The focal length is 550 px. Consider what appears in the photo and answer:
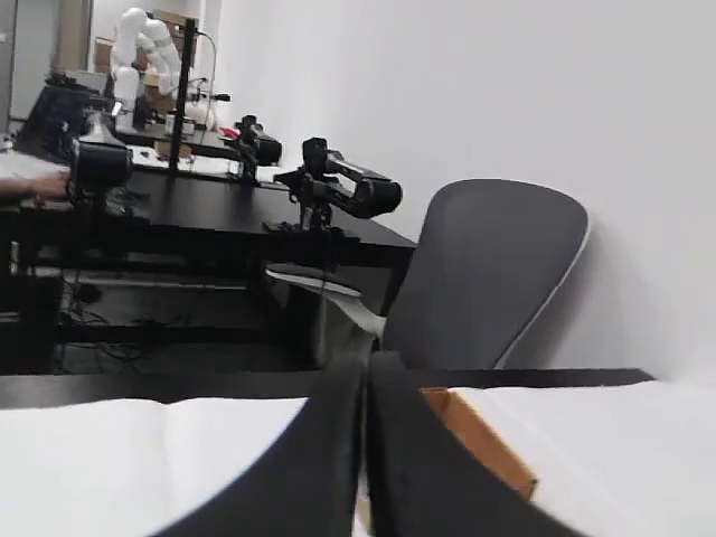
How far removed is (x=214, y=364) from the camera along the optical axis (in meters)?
2.080

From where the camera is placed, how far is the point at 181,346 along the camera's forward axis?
2172 millimetres

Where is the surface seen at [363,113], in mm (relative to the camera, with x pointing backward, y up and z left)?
(-1964, 466, -15)

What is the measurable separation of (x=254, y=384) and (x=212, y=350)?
5.415ft

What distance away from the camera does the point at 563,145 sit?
114.2cm

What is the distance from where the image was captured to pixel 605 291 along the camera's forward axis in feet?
3.377

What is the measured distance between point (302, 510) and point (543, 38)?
1304mm

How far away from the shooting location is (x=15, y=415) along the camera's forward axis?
1.595ft

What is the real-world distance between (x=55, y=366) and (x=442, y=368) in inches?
54.80

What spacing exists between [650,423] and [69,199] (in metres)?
1.191

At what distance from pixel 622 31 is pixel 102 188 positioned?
3.270 feet

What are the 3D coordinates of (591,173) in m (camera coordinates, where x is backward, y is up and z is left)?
(-1.075, 0.137, -0.449)

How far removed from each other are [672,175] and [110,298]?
2.353 m

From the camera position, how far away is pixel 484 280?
3.809ft

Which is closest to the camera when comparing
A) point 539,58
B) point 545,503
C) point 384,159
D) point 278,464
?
point 278,464

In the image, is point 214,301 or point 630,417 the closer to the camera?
point 630,417

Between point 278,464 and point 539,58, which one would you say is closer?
point 278,464

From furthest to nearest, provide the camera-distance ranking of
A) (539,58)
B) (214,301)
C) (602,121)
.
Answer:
(214,301), (539,58), (602,121)

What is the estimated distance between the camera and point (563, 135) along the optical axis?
1143mm

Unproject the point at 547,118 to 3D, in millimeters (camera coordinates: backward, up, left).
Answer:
(-1183, 270, -402)

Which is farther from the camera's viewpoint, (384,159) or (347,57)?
(347,57)

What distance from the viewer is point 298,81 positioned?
101.48 inches

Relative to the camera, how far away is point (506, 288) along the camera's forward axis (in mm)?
1103
